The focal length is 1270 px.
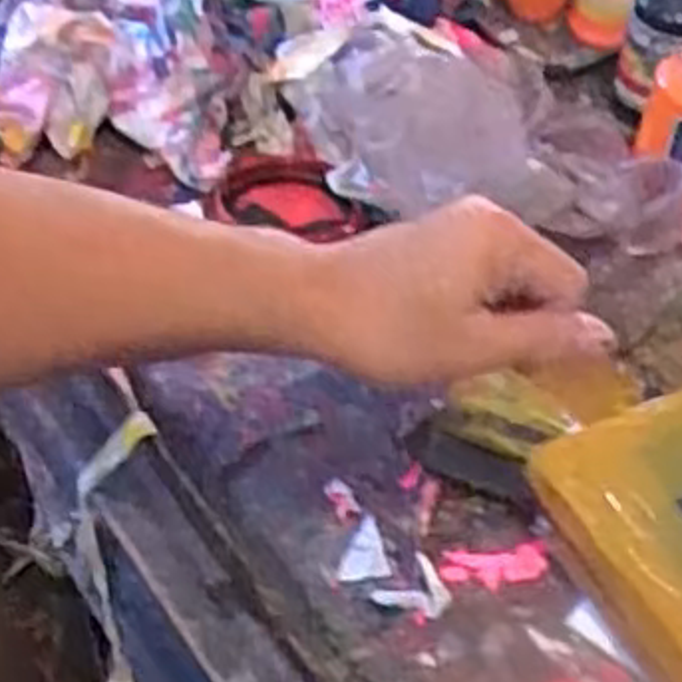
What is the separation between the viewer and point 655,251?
79.8 cm

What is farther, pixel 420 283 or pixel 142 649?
pixel 142 649

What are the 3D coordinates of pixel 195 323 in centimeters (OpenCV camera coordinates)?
(-5.9, -0.7, 52.2)

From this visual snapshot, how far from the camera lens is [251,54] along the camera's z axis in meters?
0.910

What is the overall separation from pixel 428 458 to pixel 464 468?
0.021 metres

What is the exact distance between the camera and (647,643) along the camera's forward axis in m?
0.604

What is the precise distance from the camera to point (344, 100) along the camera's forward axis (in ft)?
2.779

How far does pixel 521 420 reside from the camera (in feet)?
2.375

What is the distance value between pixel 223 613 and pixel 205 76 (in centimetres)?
40.9

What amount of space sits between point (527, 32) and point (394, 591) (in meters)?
0.580

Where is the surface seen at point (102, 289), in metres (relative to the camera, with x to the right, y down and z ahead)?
(-0.093, -0.020, 0.504)

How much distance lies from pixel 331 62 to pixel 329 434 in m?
0.282

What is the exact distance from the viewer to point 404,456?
719 mm

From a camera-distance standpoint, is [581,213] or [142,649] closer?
[581,213]

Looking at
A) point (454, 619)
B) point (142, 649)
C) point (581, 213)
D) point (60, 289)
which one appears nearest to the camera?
point (60, 289)

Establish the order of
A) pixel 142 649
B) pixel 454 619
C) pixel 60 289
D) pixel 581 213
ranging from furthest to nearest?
pixel 142 649
pixel 581 213
pixel 454 619
pixel 60 289

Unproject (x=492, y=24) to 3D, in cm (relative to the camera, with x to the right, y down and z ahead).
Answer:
(11.9, -24.7, 101.3)

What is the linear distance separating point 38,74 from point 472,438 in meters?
0.433

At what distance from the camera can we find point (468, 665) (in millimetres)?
635

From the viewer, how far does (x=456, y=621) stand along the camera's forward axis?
25.47 inches

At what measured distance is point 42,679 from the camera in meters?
1.699

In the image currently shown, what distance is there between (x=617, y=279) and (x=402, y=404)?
0.149 metres

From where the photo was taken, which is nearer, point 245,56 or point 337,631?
point 337,631
